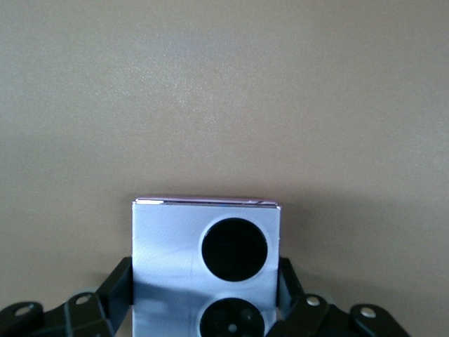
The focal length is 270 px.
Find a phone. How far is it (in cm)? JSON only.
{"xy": [206, 252], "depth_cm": 13.2}
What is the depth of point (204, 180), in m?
0.150
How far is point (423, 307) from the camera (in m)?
0.150
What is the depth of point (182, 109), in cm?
14.9
